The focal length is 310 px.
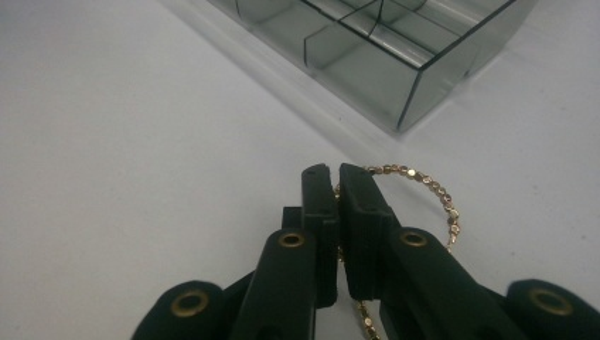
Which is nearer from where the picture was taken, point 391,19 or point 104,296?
point 104,296

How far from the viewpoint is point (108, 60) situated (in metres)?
0.18

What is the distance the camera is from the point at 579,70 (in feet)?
0.60

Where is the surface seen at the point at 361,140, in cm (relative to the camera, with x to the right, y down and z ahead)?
(3.0, -1.4, 15.1)

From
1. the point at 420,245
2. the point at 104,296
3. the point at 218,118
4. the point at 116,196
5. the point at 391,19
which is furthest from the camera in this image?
the point at 391,19

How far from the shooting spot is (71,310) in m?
0.11

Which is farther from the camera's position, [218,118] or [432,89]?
[218,118]

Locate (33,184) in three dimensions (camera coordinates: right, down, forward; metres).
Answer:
(-0.117, 0.007, 0.134)

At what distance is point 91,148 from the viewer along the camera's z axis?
0.14 m

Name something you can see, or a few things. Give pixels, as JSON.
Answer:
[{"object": "gold beaded bracelet", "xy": [436, 186]}]

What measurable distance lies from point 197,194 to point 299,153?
4.9 centimetres

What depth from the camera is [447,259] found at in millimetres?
60

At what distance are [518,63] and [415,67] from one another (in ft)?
0.39

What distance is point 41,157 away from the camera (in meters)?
0.14

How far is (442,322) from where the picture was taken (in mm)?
46

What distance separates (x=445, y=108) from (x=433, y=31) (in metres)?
0.06

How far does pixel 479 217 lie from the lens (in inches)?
5.09

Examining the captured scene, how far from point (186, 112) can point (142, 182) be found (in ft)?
0.14
